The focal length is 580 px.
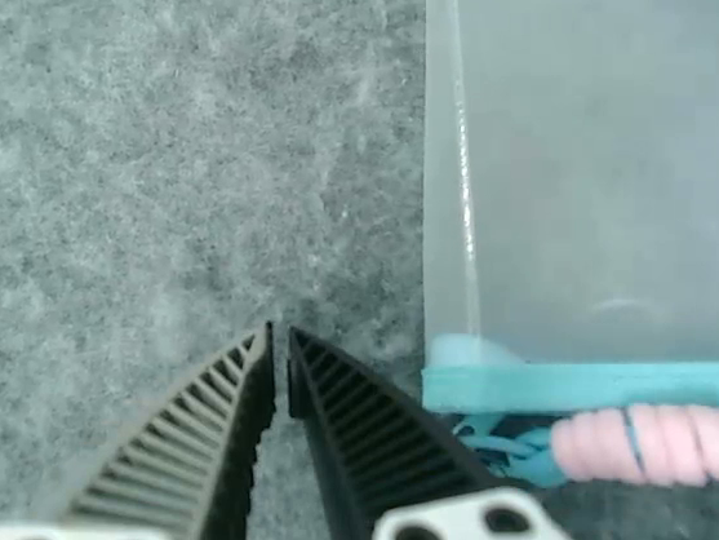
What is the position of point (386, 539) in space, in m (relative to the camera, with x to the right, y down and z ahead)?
(0.003, 0.032, 0.070)

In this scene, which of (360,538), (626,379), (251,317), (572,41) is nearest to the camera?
(360,538)

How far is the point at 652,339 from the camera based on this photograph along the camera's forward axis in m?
0.145

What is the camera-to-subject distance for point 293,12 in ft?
0.561

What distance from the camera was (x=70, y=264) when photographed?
14.9 cm

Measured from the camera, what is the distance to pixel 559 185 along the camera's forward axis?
15.5cm

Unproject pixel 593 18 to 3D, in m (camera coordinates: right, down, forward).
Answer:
(0.066, -0.071, 0.168)

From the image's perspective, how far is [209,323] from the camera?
14.5cm

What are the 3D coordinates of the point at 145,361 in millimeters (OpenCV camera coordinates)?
(-53, 22, 143)

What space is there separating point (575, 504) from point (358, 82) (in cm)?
12.0

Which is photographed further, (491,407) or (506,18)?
(506,18)

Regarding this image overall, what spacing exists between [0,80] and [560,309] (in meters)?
0.166

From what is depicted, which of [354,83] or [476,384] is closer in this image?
[476,384]

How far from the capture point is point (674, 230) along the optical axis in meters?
0.151

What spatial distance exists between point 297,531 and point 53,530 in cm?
7.4

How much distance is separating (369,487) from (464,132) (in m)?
0.106

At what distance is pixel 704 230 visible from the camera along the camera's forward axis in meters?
0.151

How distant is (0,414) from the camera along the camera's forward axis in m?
0.140

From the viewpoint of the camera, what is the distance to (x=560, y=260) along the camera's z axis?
0.493 feet

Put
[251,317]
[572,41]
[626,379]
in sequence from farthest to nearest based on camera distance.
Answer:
[572,41] → [251,317] → [626,379]

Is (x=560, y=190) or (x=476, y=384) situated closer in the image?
(x=476, y=384)

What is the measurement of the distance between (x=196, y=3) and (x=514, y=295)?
12.5 centimetres

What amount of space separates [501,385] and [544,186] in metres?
0.057
